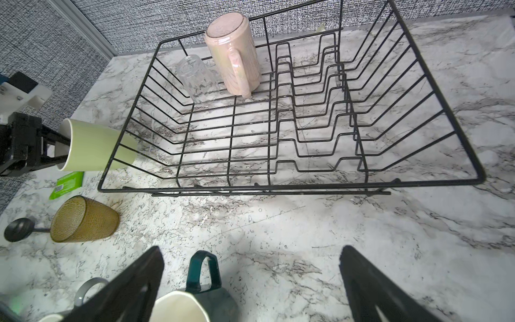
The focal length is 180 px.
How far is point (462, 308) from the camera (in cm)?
20.3
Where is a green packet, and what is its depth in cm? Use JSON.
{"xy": [67, 183], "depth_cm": 44.7}
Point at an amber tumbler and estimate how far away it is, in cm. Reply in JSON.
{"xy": [84, 220], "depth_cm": 30.3}
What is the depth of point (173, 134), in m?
0.442
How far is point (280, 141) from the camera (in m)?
0.351
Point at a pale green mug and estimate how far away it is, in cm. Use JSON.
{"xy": [94, 139], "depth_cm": 30.8}
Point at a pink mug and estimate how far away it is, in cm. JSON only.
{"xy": [228, 36], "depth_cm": 30.0}
